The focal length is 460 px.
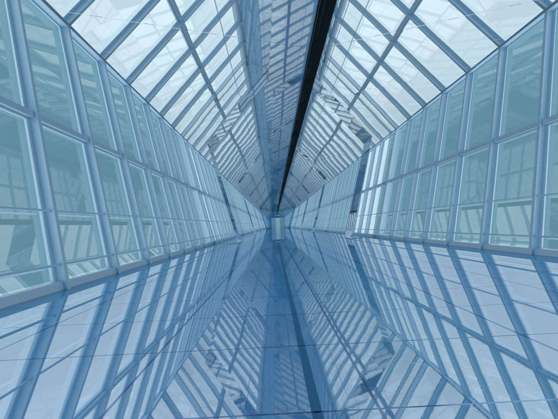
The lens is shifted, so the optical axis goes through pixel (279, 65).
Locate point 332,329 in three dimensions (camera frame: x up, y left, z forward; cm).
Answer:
(-167, -34, 292)

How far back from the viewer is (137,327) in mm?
3224

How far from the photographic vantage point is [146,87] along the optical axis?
1273 cm

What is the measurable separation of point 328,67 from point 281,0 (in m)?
3.10

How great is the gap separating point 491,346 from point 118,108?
30.5 meters

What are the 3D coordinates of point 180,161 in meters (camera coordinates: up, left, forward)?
(-3.73, 3.86, 18.00)

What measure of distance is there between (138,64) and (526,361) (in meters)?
9.78

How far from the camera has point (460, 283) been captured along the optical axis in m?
4.70

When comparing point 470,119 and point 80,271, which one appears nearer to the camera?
point 80,271

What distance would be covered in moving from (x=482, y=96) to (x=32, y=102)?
34097mm

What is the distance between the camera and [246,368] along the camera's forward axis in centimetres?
219

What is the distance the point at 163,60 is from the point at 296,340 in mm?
8077

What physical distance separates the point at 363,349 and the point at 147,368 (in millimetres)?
1100

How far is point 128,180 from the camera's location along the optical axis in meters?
9.97

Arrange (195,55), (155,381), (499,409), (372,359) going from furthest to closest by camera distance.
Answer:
(195,55)
(372,359)
(155,381)
(499,409)

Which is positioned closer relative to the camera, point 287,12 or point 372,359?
point 372,359

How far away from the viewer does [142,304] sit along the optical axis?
4221mm

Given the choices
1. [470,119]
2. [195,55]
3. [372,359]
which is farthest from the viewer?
[470,119]

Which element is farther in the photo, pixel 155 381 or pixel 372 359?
pixel 372 359

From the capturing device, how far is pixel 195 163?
20.4 meters

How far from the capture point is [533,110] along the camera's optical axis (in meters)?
34.8

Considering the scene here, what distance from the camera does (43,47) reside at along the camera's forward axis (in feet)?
120

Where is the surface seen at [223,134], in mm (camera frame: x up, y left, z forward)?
(-2688, 2181, 18014)
